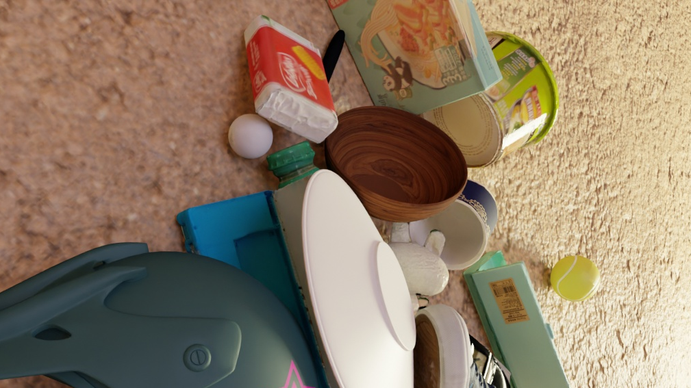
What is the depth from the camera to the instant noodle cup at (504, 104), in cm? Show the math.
Edges: (547, 62), (467, 165)
Physical size across the line of sight ≈ 15.1 cm
Size in pixels = √((547 − 467)² + (165 − 62)²) = 130 px
Focal length ≈ 630 px
Depth = focal length × physical size ÷ size in pixels = 630 × 15.1 ÷ 130 = 73.2 cm
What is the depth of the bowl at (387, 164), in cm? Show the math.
Edges: (326, 164), (466, 164)
Physical size across the line of sight ≈ 14.4 cm
Size in pixels = 466 − 326 = 140 px
Depth = focal length × physical size ÷ size in pixels = 630 × 14.4 ÷ 140 = 64.8 cm
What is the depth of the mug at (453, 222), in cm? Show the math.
Edges: (412, 241), (485, 187)
Physical size across the line of sight ≈ 10.4 cm
Size in pixels = √((485 − 412)² + (241 − 187)²) = 91 px
Depth = focal length × physical size ÷ size in pixels = 630 × 10.4 ÷ 91 = 72.0 cm
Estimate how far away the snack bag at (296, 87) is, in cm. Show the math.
Edges: (271, 19), (303, 137)
Physical size across the line of sight ≈ 11.3 cm
Size in pixels = √((303 − 271)² + (137 − 19)²) = 122 px
Depth = focal length × physical size ÷ size in pixels = 630 × 11.3 ÷ 122 = 58.4 cm
